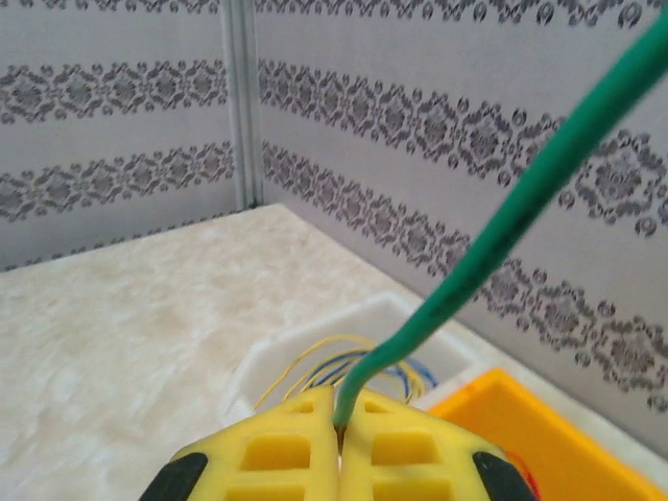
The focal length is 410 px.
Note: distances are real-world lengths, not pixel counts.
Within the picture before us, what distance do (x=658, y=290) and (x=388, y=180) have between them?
0.958ft

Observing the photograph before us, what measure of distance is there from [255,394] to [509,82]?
1.113 feet

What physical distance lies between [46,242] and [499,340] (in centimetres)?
65.4

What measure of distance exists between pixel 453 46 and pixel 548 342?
0.975 feet

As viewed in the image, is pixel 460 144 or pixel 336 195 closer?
pixel 460 144

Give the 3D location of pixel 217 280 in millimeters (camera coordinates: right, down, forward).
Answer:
(-152, 33, 534)

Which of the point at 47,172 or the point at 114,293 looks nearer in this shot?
the point at 114,293

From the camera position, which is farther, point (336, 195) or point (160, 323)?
point (336, 195)

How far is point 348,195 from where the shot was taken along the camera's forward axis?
57.9 centimetres

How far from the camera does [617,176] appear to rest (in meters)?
0.308

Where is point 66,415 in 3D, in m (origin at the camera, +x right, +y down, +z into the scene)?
(-0.230, 0.138, 0.348)

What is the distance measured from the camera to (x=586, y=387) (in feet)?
1.221

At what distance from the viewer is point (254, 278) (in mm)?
539

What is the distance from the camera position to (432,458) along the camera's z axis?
0.067 meters

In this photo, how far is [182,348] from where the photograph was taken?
42.5 centimetres

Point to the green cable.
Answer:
(501, 225)

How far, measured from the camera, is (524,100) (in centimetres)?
34.7

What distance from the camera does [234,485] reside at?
5.8cm
